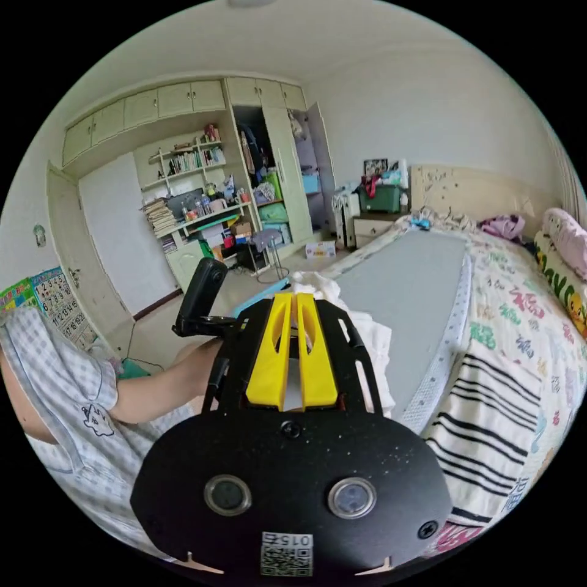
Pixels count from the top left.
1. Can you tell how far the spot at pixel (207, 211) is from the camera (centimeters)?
Its depth is about 200.3 cm.
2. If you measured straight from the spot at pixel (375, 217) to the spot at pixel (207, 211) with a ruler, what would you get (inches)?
Close to 87.0 in.
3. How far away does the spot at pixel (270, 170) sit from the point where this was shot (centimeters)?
I'd estimate 228.1 cm.
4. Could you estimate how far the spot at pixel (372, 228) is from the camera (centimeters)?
It's roughly 193.5 cm from the lens.
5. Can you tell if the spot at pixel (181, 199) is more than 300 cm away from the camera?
No
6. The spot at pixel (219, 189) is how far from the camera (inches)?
Around 91.3 in.
